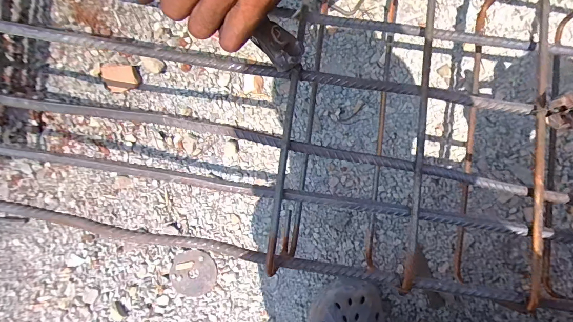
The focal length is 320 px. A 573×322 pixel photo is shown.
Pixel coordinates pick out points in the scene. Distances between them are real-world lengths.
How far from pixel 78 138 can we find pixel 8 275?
0.224 m

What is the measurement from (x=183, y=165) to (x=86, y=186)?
14.6cm

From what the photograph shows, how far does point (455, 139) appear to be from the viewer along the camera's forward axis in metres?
0.474

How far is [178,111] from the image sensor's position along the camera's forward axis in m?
0.473

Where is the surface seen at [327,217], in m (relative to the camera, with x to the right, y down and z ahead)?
(0.062, 0.085, 0.474)

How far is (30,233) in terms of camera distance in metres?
0.470

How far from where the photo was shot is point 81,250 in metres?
0.469

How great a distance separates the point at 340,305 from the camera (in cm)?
43.1

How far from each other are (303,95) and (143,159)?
25.5 centimetres

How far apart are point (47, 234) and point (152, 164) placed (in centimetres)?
18.9

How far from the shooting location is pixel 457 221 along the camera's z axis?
278mm

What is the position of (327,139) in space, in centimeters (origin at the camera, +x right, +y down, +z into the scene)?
(6.1, -3.2, 47.4)

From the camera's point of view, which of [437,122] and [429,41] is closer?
[429,41]

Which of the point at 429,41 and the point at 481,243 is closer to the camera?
the point at 429,41

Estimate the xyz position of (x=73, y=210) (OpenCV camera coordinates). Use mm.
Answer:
(-314, 74, 467)

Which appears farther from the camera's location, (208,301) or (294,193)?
(208,301)

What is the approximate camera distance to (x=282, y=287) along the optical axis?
1.563ft

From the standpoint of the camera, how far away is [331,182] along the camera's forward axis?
0.473m

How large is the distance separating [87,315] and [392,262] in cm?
45.9

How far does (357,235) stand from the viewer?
0.473 meters

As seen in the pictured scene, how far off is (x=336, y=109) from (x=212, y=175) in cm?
21.0
